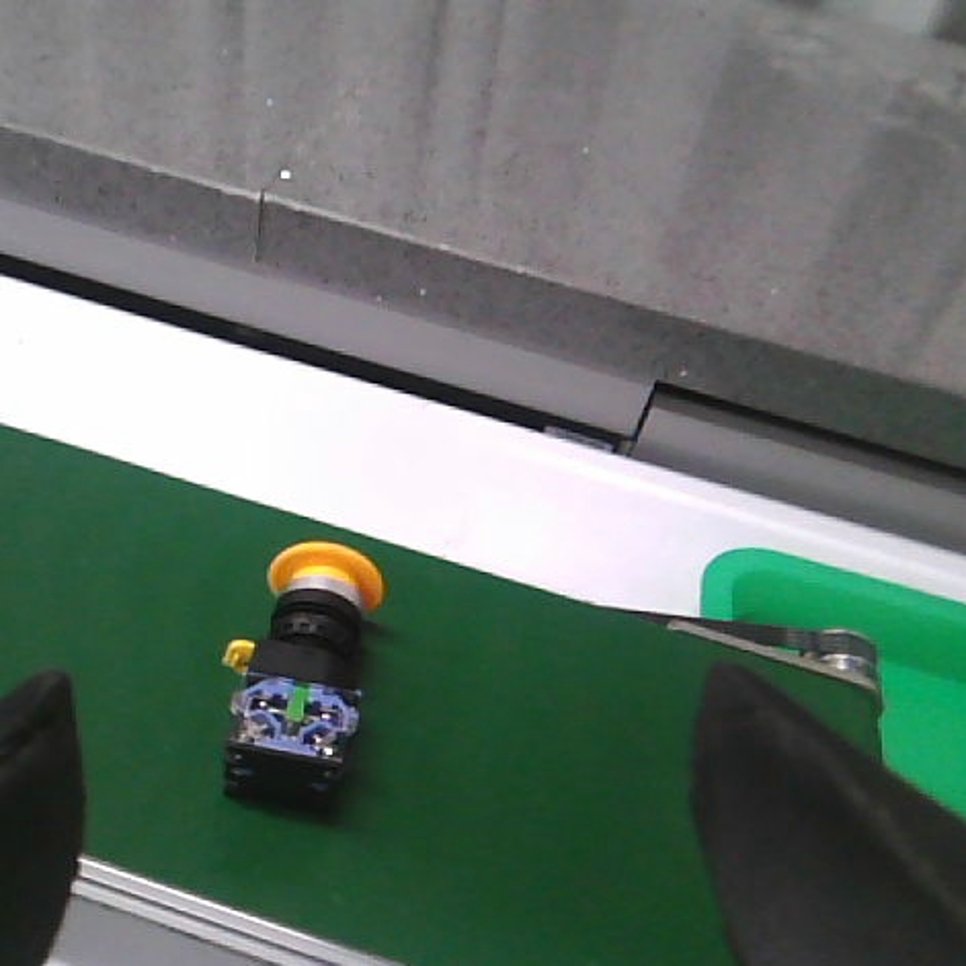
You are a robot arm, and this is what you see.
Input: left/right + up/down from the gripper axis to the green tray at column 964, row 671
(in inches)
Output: right 9.5 inches / down 6.3 inches
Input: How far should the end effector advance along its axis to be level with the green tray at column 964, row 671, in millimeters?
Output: 269 millimeters
